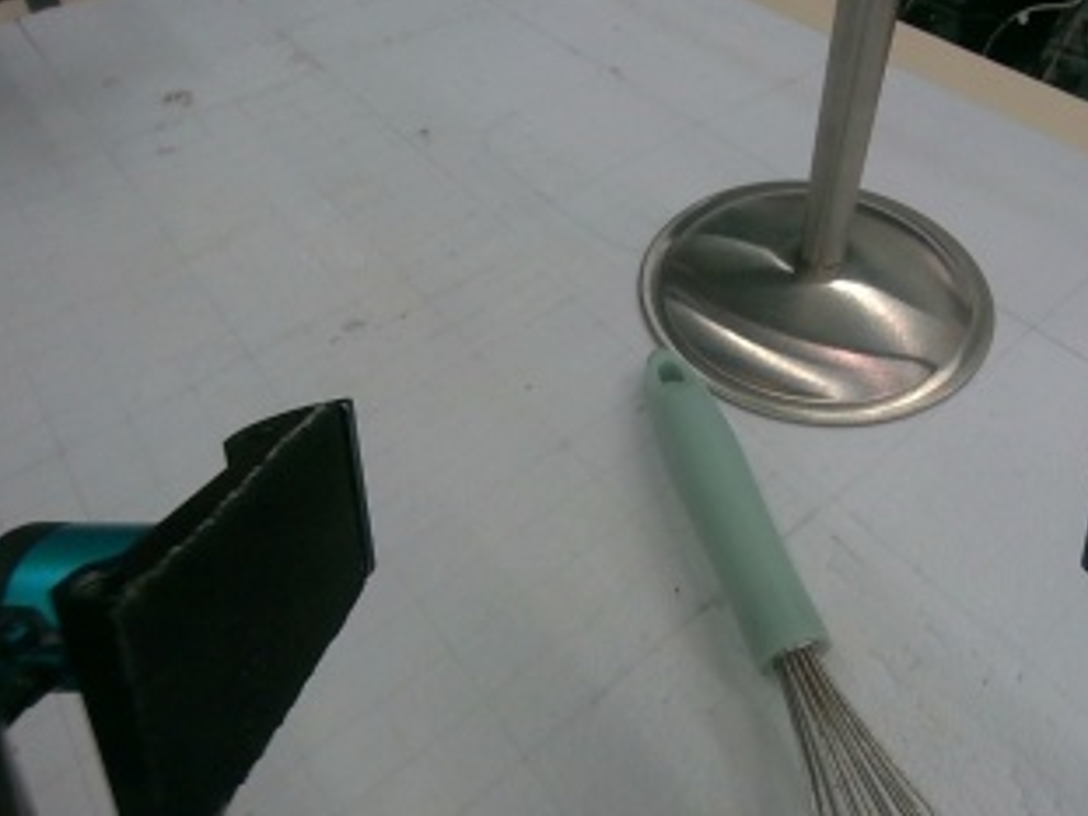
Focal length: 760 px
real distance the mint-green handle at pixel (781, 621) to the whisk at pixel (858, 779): 5 cm
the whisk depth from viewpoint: 20 cm
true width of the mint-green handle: 2 cm
